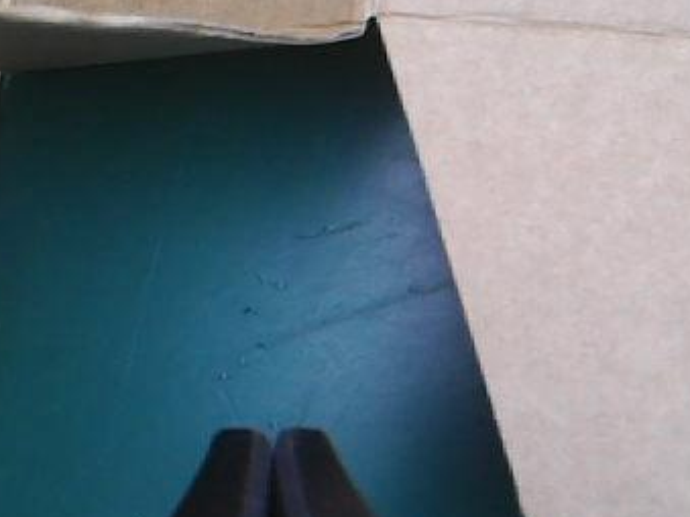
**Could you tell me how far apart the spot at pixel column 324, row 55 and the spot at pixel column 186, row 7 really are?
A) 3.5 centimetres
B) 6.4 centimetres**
A) 3.5 centimetres

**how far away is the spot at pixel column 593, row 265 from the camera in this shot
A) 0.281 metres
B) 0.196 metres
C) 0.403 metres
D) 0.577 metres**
B) 0.196 metres

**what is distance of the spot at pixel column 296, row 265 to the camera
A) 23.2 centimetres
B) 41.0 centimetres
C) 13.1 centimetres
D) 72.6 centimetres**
A) 23.2 centimetres

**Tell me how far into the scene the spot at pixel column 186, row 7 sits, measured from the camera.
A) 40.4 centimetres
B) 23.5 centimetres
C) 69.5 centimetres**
B) 23.5 centimetres

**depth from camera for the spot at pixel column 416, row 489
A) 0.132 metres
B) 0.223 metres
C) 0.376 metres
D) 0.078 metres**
B) 0.223 metres

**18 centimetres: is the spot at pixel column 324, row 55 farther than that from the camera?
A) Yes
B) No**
A) Yes

